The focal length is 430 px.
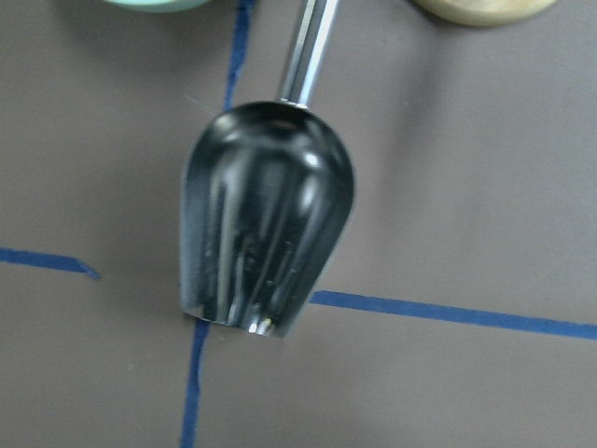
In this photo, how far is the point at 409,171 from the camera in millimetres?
278

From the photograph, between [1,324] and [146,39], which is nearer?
[146,39]

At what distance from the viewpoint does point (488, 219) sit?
279 mm

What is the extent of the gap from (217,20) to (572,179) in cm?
24.8

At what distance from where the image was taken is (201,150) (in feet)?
0.80

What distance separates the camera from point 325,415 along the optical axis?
0.29 m

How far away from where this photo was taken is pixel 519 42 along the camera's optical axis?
10.58 inches

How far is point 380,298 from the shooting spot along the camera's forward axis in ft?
0.94

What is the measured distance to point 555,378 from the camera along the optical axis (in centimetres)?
28.7

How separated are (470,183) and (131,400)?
0.891 ft

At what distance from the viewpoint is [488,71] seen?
10.67 inches

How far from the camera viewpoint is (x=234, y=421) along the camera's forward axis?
0.974 feet

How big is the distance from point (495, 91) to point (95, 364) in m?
0.32

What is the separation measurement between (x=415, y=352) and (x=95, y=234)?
22.8 cm

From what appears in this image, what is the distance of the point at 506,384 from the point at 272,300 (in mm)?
167

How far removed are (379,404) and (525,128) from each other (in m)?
0.20

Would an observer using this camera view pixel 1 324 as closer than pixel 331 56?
No

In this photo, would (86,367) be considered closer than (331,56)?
No

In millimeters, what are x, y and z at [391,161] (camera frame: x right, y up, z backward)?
(59, 39, -277)

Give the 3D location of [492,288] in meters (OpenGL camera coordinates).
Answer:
(0.126, -0.044, -0.283)

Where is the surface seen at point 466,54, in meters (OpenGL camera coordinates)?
(0.105, 0.105, -0.270)
